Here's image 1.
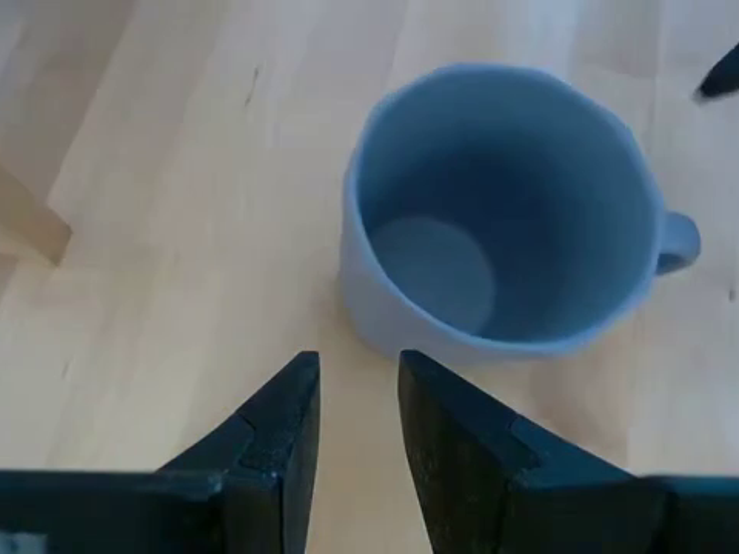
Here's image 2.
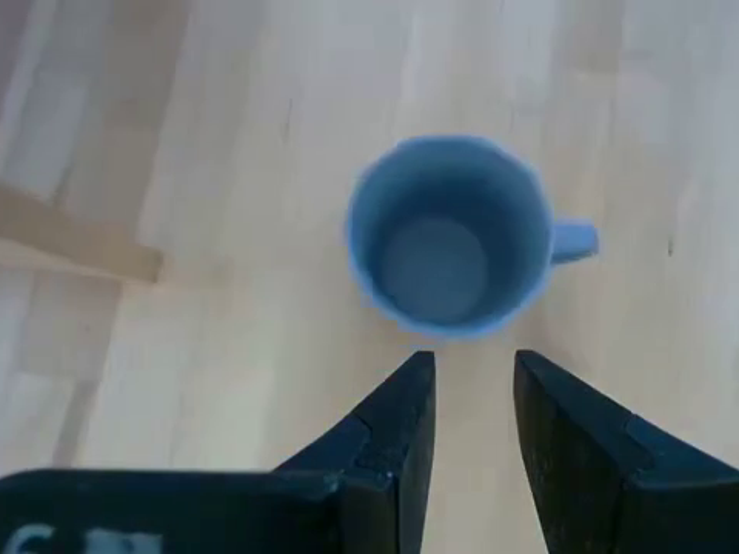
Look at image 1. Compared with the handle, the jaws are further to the left in the image.
